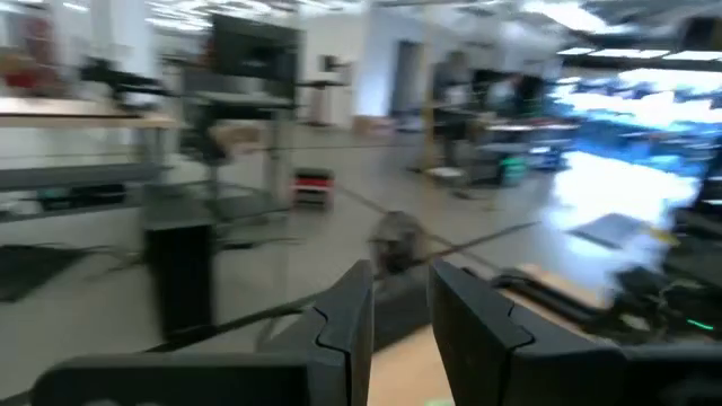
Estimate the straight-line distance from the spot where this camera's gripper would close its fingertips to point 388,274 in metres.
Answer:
2.03

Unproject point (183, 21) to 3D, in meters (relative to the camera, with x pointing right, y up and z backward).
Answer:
(-1.681, 1.719, -3.368)

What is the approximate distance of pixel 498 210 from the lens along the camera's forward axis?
4209 mm

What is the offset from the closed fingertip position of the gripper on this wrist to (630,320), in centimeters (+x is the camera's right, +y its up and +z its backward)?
(38.6, -15.1, -42.8)

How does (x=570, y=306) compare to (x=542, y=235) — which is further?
(x=542, y=235)

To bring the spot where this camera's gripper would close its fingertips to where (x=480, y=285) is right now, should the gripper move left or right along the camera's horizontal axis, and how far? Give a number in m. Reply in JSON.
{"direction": "right", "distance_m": 0.017}

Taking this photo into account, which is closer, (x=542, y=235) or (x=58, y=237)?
(x=58, y=237)

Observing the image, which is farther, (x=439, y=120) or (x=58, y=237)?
(x=439, y=120)

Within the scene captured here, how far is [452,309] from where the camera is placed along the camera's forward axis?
0.08 meters

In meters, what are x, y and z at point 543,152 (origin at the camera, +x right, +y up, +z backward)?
(2.704, 0.810, -5.479)

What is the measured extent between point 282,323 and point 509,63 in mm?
5166

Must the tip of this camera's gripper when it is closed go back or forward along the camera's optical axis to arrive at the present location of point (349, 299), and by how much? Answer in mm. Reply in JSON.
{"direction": "back", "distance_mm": 31}

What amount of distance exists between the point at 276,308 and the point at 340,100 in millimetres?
4064

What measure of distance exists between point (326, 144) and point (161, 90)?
3341 mm

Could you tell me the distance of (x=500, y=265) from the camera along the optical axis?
2.92m

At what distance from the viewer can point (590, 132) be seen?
17.083 ft

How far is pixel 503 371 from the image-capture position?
0.199ft

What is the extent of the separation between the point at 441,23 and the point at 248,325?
15.948 ft

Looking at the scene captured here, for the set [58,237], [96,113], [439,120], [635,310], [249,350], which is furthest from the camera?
[439,120]

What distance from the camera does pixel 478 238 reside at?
3375 millimetres

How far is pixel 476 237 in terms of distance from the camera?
339.9 cm

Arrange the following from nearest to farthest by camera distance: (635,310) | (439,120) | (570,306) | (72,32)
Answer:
(635,310) < (570,306) < (72,32) < (439,120)

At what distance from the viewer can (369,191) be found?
14.122 ft

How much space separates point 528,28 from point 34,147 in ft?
20.16

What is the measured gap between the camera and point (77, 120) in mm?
1959

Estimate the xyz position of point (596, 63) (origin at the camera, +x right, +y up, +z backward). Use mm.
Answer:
(3265, 2008, -5079)

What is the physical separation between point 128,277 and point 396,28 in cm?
489.7
